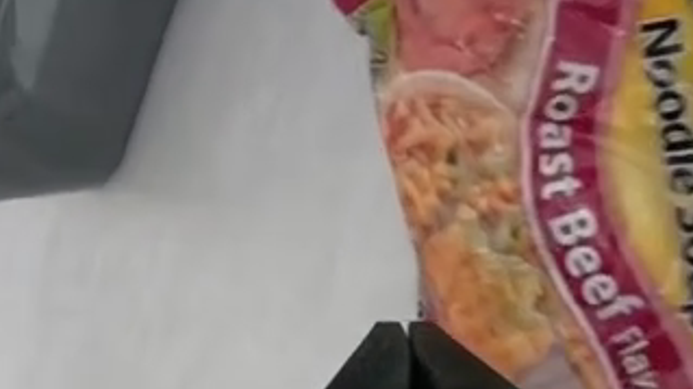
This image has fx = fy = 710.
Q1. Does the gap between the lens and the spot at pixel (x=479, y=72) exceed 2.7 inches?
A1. Yes

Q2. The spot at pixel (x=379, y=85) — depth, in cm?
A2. 18.3 centimeters

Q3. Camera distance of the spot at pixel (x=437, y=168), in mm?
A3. 175 millimeters

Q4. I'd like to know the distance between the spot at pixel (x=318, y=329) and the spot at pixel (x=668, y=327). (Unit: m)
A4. 0.110 meters

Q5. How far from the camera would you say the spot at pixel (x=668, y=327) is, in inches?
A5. 6.0 inches

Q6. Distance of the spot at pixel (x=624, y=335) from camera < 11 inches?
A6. Yes

